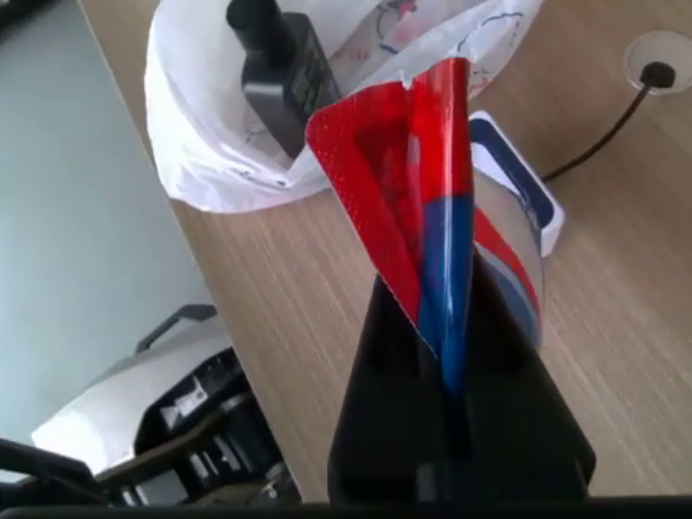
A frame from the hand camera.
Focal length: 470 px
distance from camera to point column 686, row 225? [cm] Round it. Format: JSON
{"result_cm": 31}
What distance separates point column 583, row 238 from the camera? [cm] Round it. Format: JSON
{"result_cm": 33}
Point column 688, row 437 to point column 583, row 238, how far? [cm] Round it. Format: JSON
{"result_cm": 14}
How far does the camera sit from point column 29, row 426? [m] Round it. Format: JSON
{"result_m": 1.19}
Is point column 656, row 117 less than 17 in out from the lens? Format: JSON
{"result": true}
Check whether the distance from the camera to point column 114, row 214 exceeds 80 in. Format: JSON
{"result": false}
